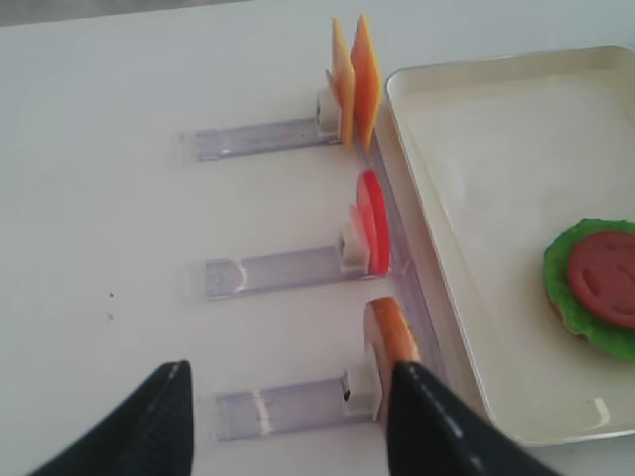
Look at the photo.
the tomato slice @ <611, 263> distance (gripper tips)	385 mm.
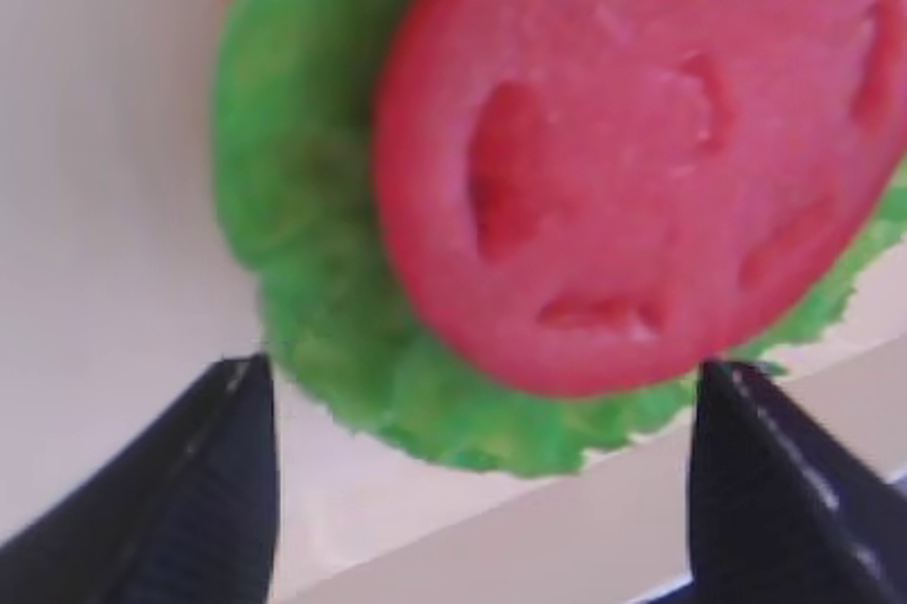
the tomato slice @ <666, 64> distance (gripper tips)	43 mm.
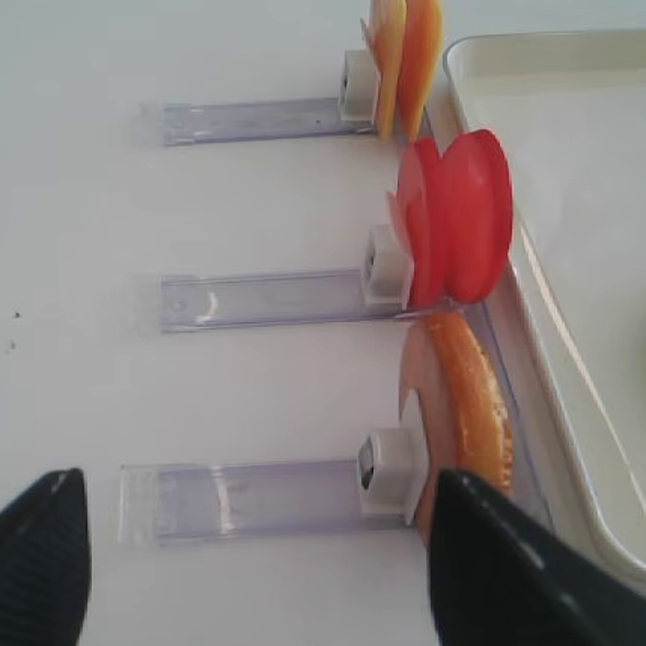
the tomato slice @ <478, 195> distance (gripper tips)	246 mm.
